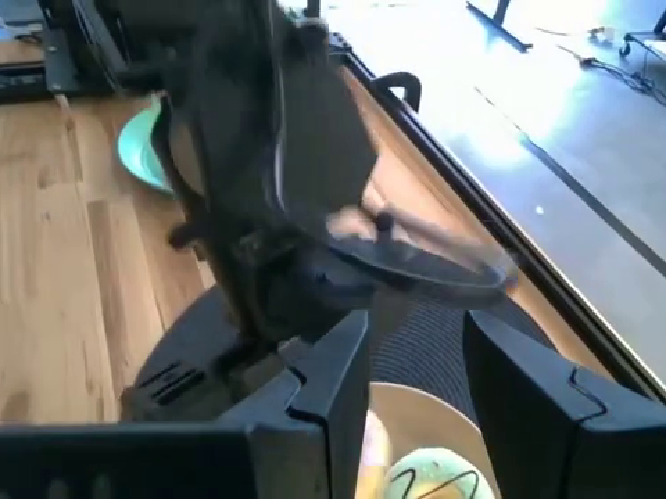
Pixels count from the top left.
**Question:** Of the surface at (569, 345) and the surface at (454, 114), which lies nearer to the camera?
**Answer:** surface at (569, 345)

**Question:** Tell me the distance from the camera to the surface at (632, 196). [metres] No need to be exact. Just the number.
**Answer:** 1.9

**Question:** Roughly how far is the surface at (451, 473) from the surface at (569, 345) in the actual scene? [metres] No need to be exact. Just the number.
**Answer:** 0.2

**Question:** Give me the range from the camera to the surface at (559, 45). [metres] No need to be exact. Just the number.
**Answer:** 3.0

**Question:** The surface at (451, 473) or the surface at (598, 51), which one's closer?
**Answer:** surface at (451, 473)

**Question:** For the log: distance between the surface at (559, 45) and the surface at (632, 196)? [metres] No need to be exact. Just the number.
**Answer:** 1.6

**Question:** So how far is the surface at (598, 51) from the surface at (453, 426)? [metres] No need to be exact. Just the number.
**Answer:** 3.5

